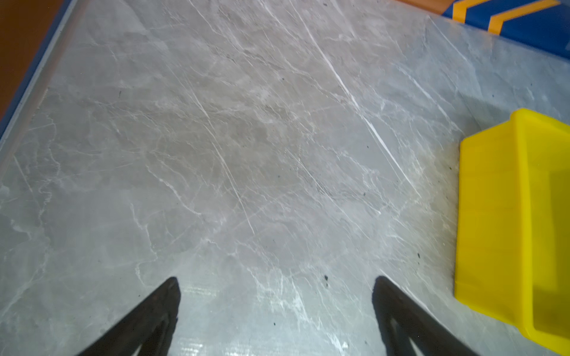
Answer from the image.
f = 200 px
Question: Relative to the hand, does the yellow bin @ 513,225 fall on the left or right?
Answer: right

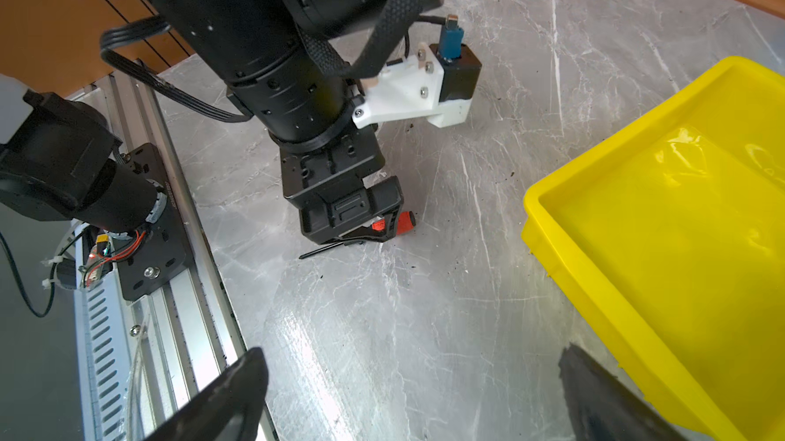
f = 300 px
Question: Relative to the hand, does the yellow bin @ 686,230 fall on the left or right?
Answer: right

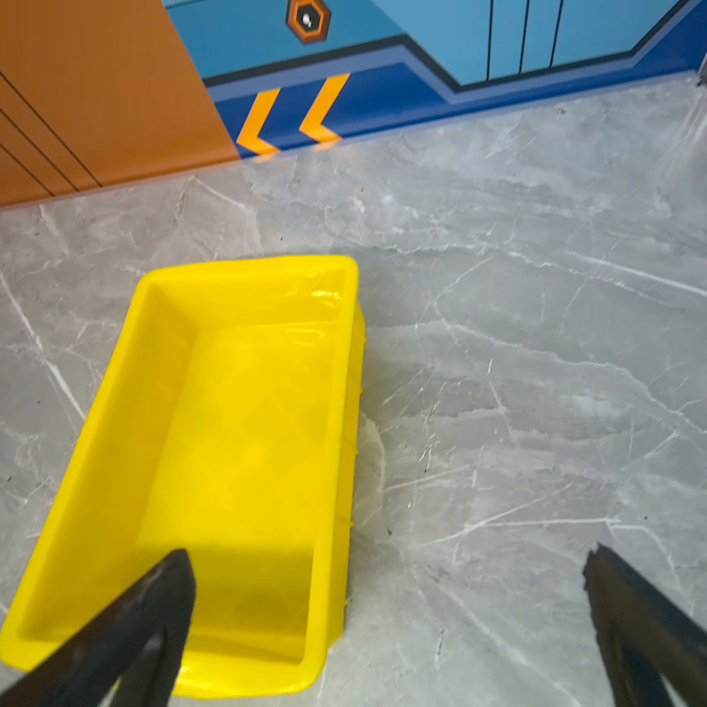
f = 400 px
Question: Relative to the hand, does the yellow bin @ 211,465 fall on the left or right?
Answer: left

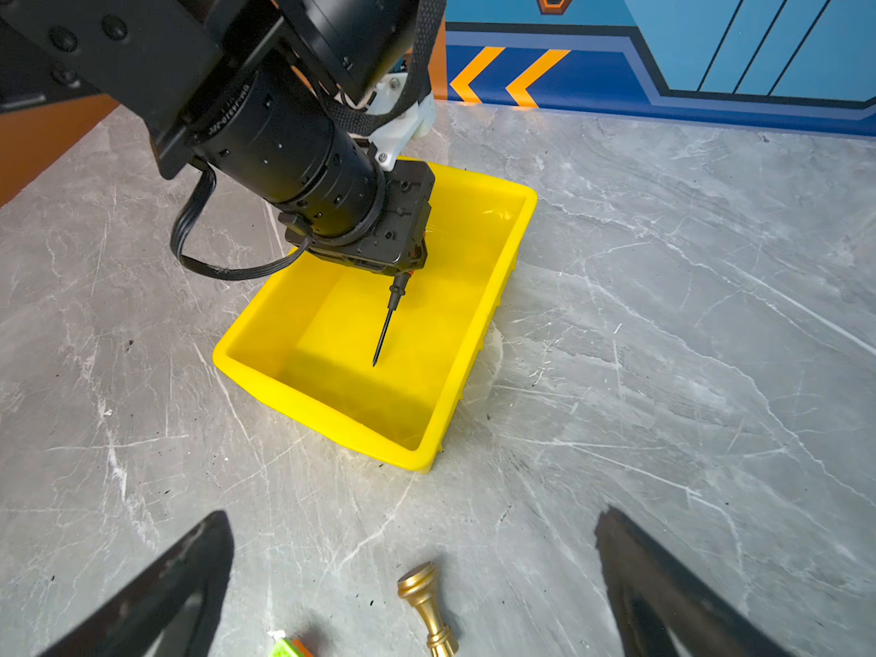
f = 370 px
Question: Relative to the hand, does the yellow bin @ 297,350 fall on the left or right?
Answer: left

